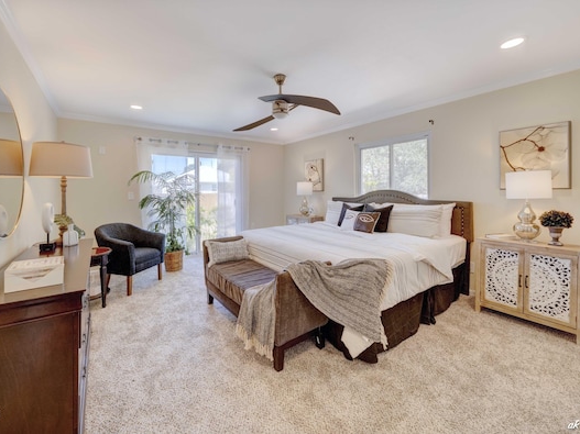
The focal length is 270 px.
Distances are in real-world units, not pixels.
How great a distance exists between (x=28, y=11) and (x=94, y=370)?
2.49 metres

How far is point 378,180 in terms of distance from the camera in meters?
4.35

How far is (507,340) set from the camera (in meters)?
2.38

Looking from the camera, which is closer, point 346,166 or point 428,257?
point 428,257

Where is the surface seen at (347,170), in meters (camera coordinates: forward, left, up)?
(4.81, -1.01, 0.83)

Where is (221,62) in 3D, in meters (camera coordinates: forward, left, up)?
(2.41, 0.63, 1.43)

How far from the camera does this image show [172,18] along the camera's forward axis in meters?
1.80

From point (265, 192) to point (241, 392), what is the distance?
15.4 ft

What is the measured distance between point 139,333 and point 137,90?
2.69 m

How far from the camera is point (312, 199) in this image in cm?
557

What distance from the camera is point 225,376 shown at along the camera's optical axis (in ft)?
6.07

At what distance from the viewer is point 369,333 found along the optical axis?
1911 millimetres

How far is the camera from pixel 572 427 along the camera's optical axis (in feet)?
5.02

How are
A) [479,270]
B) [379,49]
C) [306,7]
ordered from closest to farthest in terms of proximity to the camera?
[306,7]
[379,49]
[479,270]

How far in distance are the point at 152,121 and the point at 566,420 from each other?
555cm

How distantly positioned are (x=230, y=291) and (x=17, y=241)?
162 centimetres

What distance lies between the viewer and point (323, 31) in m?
2.01

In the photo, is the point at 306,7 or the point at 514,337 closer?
the point at 306,7

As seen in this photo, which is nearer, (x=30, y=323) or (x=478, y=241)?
(x=30, y=323)

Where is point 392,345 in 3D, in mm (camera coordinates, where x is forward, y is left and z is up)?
(2247, -843, -1070)

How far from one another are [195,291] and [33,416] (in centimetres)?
230

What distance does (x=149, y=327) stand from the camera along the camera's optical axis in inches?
96.9

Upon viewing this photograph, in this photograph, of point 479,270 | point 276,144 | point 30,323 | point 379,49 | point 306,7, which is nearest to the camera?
point 30,323
